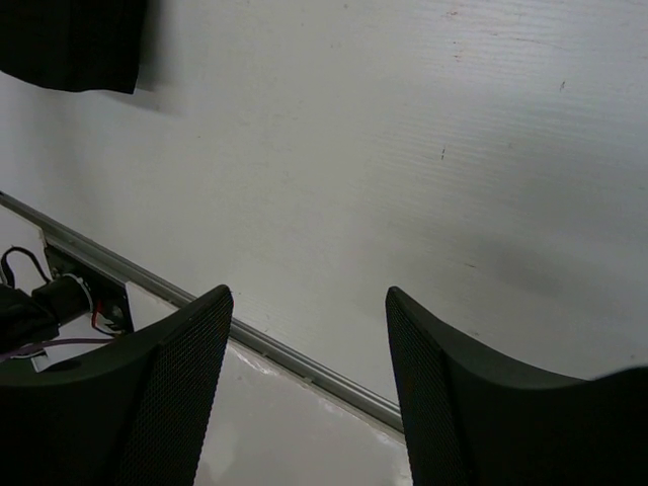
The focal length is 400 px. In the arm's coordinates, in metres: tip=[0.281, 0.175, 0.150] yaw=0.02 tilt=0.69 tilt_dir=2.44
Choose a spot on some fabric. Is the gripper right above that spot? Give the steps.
Fabric: at (59, 45)
Where the gripper would land: (428, 194)
Gap right in the image ≈ -0.270 m
Gap up in the image ≈ 0.086 m
Image right, in the arm's axes = (cos(yaw), sin(yaw)) = (cos(0.02), sin(0.02)) = (1.000, 0.020)
Image up, in the arm's axes = (-sin(yaw), cos(yaw)) = (-0.020, 1.000)
Move = gap right × image right + gap up × image up = -0.270 × (1.000, 0.020) + 0.086 × (-0.020, 1.000) = (-0.272, 0.081) m
Goal = tip + move = (0.281, 0.175) + (-0.272, 0.081) = (0.009, 0.256) m
Distance to move = √((-0.272)² + 0.081²) = 0.284 m
Lined up (within 0.02 m)? 0.284 ≥ 0.02, so no
